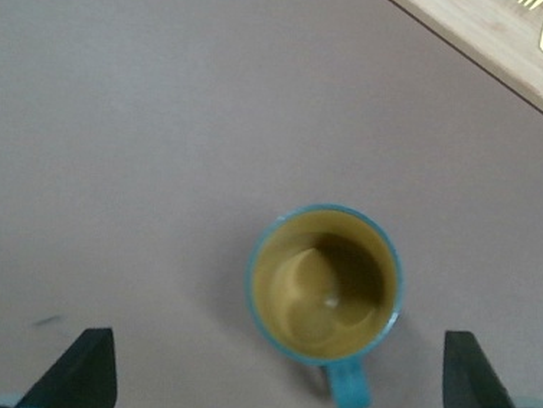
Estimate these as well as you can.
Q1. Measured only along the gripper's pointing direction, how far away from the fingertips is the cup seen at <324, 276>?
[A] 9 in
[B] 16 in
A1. [A] 9 in

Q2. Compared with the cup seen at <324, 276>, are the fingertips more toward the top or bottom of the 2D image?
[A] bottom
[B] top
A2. [A] bottom

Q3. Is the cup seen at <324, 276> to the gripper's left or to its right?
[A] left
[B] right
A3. [B] right

